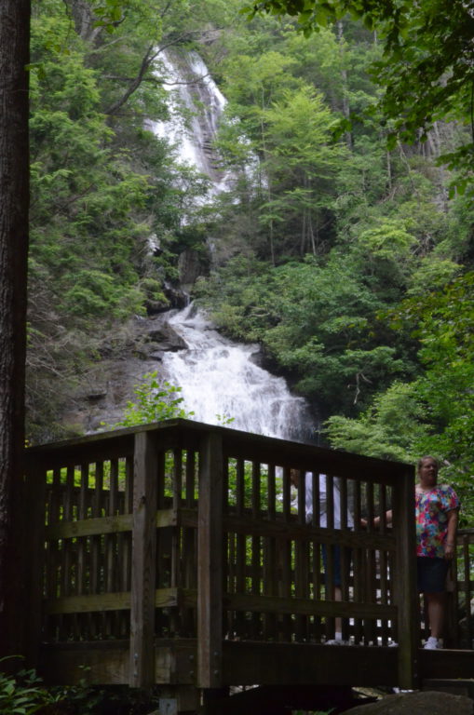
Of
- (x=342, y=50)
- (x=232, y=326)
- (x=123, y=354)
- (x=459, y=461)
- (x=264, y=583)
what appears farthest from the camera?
(x=342, y=50)

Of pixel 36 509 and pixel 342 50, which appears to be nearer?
pixel 36 509

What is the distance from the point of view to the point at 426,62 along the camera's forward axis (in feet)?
27.2

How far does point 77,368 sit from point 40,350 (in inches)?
90.2

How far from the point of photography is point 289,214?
140 feet

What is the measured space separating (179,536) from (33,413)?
15.8 metres

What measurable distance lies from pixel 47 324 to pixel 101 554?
15.0m

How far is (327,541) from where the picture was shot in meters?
5.82

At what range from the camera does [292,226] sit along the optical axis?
42.9 metres

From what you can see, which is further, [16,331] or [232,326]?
[232,326]

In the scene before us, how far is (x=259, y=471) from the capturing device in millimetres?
5387

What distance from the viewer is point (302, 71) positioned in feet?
156

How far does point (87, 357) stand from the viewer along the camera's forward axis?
898 inches

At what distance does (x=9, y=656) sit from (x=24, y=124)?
146 inches

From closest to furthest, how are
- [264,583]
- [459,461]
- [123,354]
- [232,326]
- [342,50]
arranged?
[264,583] < [459,461] < [123,354] < [232,326] < [342,50]

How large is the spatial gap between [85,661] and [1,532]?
0.95 meters

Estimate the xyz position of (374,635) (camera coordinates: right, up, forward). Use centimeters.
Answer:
(95, -192, 615)

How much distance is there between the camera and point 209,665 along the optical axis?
4770 mm

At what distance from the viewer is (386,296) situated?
1385 inches

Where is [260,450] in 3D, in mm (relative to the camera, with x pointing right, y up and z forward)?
(143, -570, 5473)

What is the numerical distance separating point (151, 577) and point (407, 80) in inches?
224

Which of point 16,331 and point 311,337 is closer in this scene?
point 16,331

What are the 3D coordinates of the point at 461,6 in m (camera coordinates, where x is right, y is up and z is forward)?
(1.98, 3.10, 7.86)
